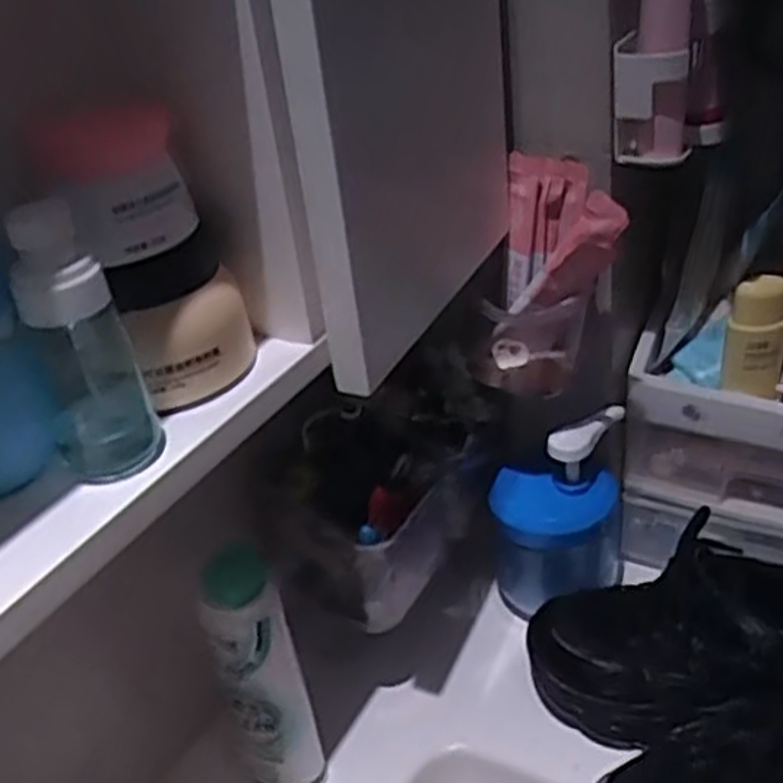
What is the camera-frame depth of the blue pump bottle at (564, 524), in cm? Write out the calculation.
Opposite edges: (622, 406), (523, 619)
True span across the view ≈ 16.6 cm
Apparent span = √((622 - 523)² + (619 - 406)²) = 235 px
Focal length ≈ 910 px
Depth = focal length · true span / apparent span = 910 · 16.6 / 235 = 64.3 cm
